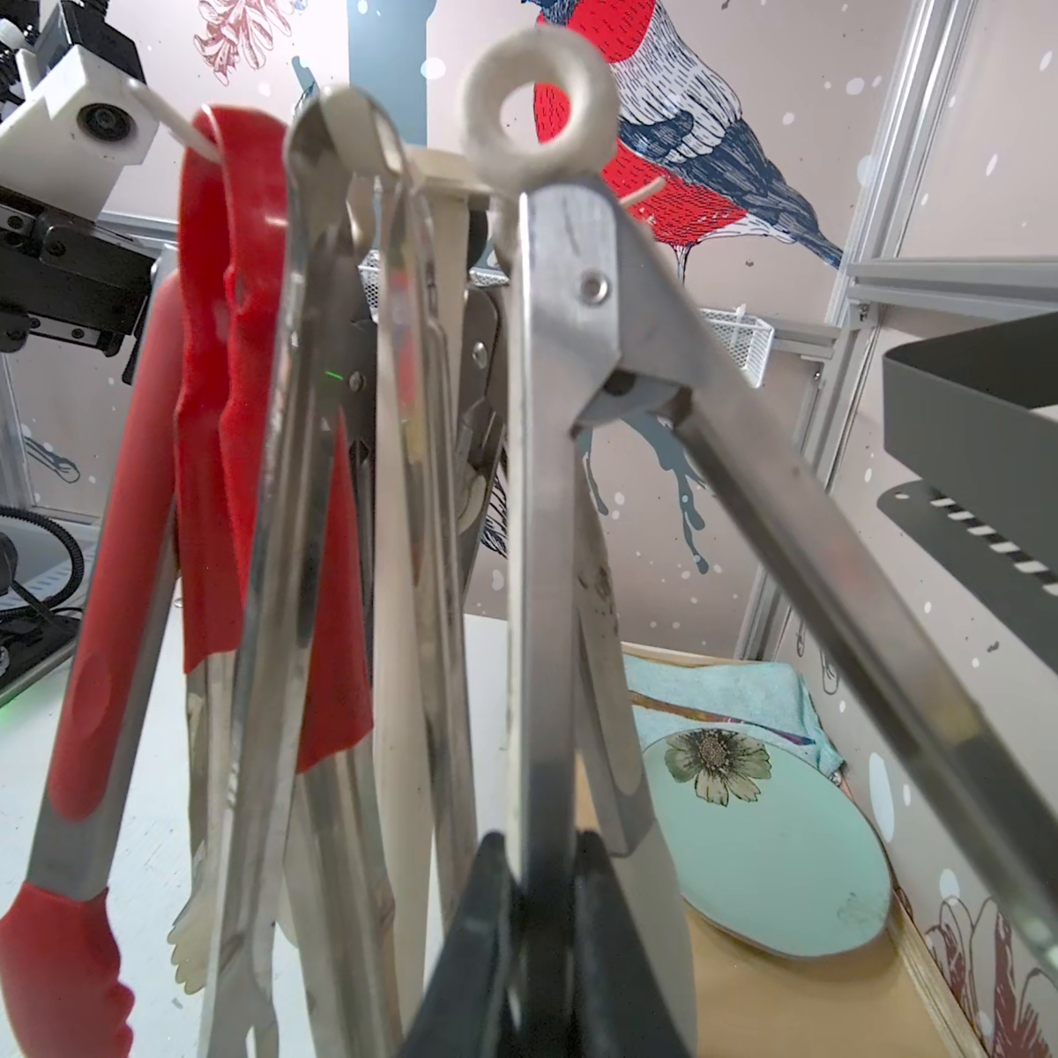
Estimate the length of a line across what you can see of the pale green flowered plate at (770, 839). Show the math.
Real size: about 18.8 cm
Opposite edges: (737, 732), (810, 955)
Size in the image = sqrt((810 - 737)^2 + (955 - 732)^2) = 235 px
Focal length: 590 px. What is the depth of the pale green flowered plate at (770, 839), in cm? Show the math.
Distance from the camera = focal length * real size / size in the image = 590 * 18.8 / 235 = 47.2 cm
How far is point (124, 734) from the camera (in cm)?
13.0
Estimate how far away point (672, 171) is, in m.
0.606
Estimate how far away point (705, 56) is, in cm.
57.0
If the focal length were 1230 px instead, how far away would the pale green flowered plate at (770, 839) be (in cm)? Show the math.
Distance from the camera = focal length * real size / size in the image = 1230 * 18.8 / 235 = 98.4 cm
